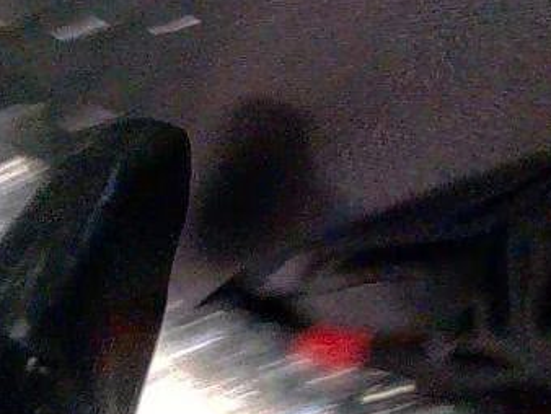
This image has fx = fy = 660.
Find the depth of the surface at (x=258, y=245). Answer in a sentence.
The surface at (x=258, y=245) is at a depth of 10 centimeters.
how far is the surface at (x=359, y=199) from the surface at (x=61, y=229) in real life
Answer in a sentence.
Measured in 3D, the distance from the surface at (x=61, y=229) to the surface at (x=359, y=199) is 5 centimeters.
Range to the surface at (x=426, y=170)? Answer in a sentence.
The distance from the camera to the surface at (x=426, y=170) comes out to 9 centimeters.
Find the distance between the surface at (x=426, y=170) and the surface at (x=176, y=173). Answer in a sentence.
In the real scene, the surface at (x=426, y=170) and the surface at (x=176, y=173) are separated by 4 centimeters, point to point.
